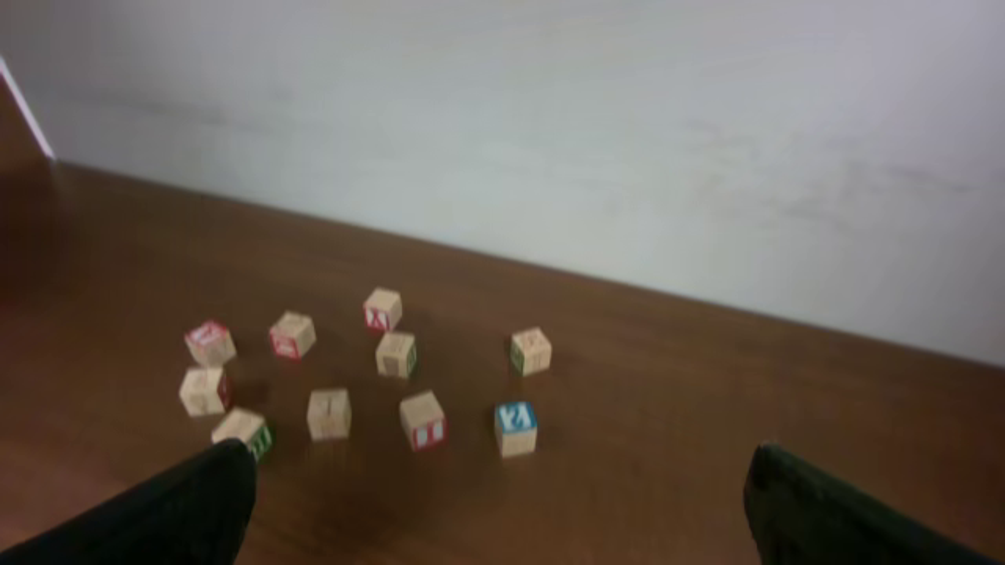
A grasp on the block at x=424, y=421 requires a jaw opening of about 33 millimetres.
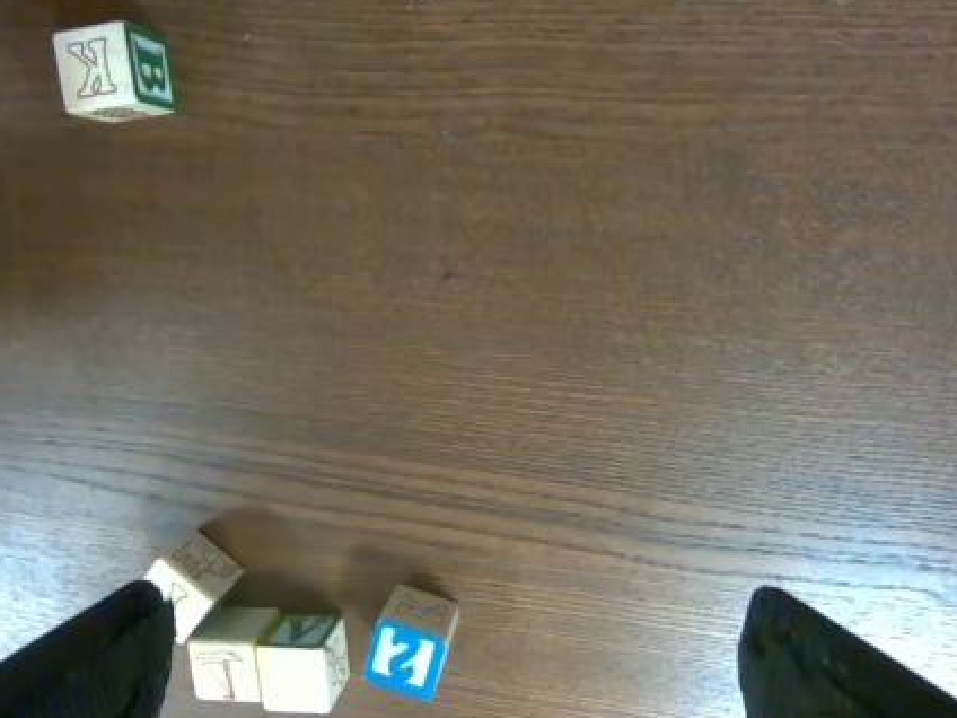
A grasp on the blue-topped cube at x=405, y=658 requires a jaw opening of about 31 millimetres.
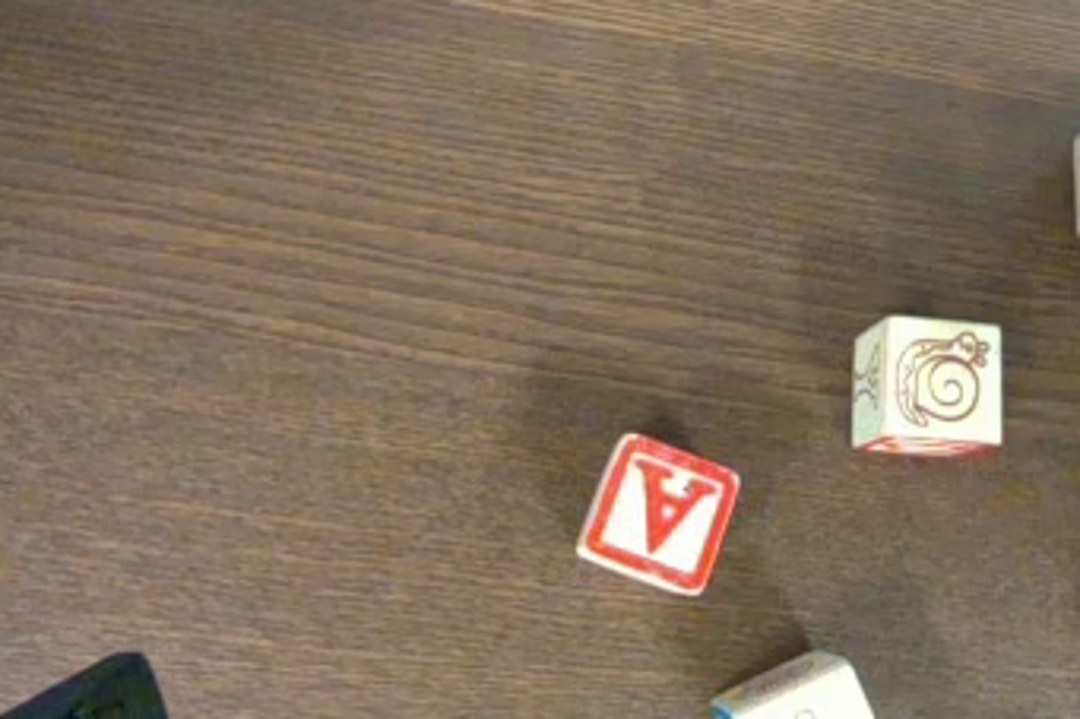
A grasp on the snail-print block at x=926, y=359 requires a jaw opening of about 37 millimetres.
